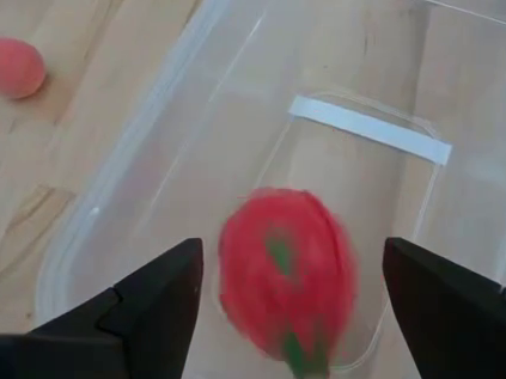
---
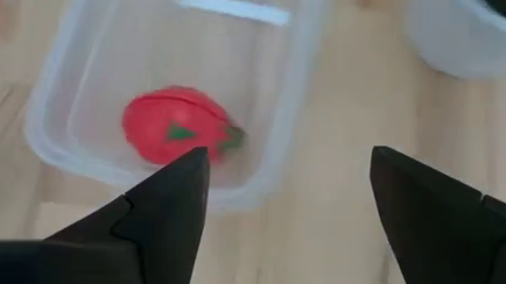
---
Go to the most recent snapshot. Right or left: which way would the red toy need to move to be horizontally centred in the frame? right
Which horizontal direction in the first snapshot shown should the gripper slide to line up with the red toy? left
